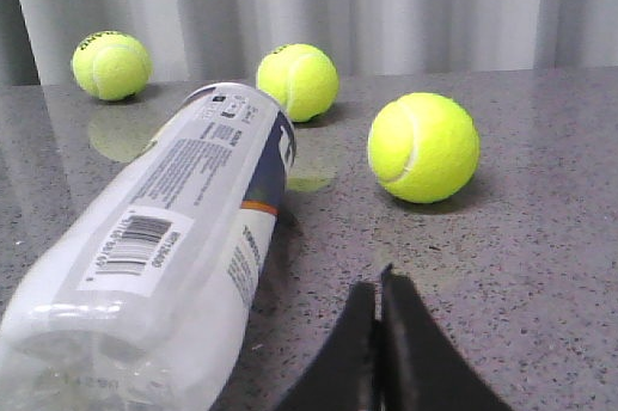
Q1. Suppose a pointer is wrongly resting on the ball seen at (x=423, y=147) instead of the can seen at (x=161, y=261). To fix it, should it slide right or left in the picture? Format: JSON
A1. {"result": "left"}

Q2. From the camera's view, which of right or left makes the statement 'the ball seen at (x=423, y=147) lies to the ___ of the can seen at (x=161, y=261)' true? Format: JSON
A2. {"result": "right"}

